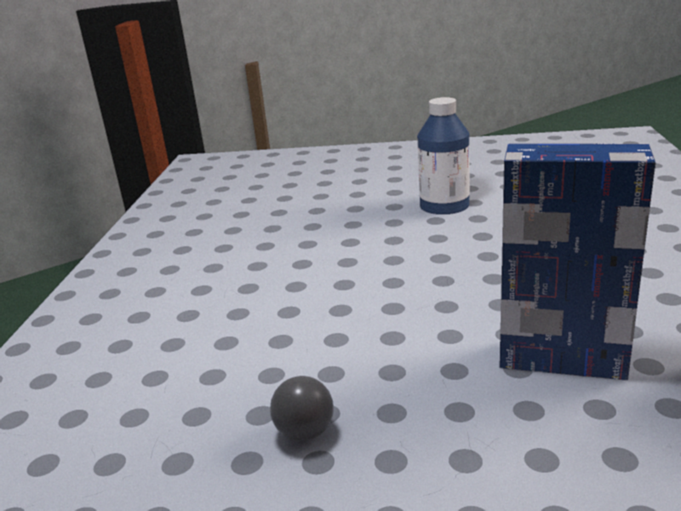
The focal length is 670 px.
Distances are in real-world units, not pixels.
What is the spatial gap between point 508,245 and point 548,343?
0.278 ft

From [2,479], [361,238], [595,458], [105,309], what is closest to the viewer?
[595,458]

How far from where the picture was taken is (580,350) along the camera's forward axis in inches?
19.32

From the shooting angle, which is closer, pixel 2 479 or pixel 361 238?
pixel 2 479

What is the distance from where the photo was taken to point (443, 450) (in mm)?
444

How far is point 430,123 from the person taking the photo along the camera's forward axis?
763mm

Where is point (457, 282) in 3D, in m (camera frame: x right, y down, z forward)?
(0.113, 0.026, 0.645)

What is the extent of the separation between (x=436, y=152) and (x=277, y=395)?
40.3 cm

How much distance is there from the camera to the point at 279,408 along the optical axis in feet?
1.460

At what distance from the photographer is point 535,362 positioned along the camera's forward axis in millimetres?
506

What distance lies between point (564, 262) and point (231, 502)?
0.272 m

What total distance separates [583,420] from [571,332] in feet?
0.207

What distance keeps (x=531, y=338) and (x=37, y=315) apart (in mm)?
467

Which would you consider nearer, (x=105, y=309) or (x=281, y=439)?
(x=281, y=439)

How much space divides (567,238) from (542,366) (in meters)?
0.108

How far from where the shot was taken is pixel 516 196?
1.483 feet

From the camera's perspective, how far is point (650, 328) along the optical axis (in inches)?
21.60

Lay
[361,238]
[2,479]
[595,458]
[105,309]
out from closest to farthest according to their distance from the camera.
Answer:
1. [595,458]
2. [2,479]
3. [105,309]
4. [361,238]

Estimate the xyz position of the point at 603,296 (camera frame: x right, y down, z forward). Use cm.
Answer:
(18.3, 2.9, 46.7)

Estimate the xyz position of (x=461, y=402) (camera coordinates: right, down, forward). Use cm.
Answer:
(8.8, 10.7, 48.6)

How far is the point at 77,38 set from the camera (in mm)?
2398

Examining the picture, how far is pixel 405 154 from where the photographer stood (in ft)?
3.295
